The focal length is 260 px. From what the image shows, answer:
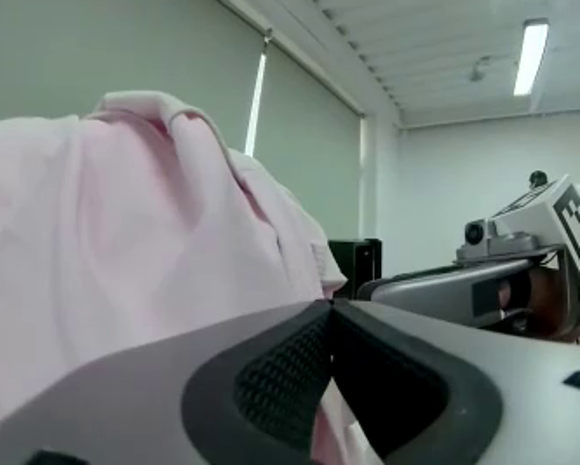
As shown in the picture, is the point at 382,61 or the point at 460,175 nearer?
the point at 382,61

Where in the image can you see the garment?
(103,244)

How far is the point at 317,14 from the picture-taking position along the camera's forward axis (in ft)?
5.521

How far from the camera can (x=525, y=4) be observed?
1.031 metres

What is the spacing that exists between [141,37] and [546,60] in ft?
11.203

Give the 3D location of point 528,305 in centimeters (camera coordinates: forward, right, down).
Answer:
(13.2, 15.0, 5.7)

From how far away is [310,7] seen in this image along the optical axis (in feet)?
5.275

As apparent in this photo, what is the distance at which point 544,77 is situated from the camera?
167.0 cm

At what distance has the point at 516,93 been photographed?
1.771m

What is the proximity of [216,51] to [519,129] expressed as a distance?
3.676m

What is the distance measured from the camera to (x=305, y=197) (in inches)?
88.86

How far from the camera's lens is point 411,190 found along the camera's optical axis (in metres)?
3.380

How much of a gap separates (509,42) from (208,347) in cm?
303.4

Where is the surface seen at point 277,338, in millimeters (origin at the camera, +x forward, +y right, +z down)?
(84, -4, 34)

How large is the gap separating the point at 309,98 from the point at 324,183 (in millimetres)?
822

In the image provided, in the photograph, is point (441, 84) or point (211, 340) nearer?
point (211, 340)

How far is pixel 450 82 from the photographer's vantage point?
239.7cm

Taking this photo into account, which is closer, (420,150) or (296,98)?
(296,98)
